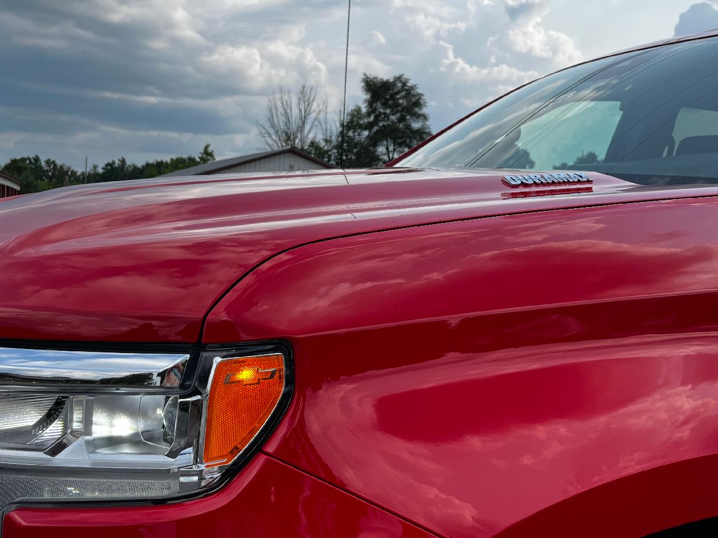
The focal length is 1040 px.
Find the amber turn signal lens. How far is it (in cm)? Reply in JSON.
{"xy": [241, 403], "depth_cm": 127.9}
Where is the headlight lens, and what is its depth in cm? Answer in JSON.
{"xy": [121, 424], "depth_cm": 128.2}
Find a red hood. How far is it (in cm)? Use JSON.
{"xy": [166, 246], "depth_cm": 138.5}
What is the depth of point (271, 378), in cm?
128.9
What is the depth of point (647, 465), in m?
1.369
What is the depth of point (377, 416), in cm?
129.2
